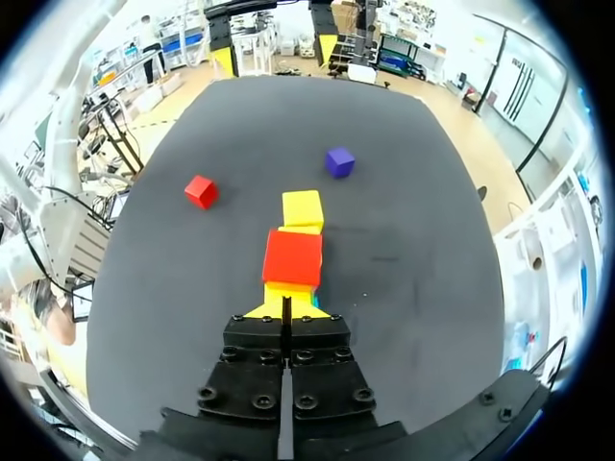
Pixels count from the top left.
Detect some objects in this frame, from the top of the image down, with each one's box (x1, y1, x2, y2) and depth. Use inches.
- purple cube: [326, 147, 355, 179], 10.4 in
- red cube: [184, 175, 218, 209], 9.4 in
- yellow cube: [283, 190, 324, 231], 6.1 in
- yellow cube: [278, 226, 321, 234], 5.9 in
- red cube: [262, 230, 323, 287], 4.3 in
- yellow cube: [264, 283, 312, 303], 4.4 in

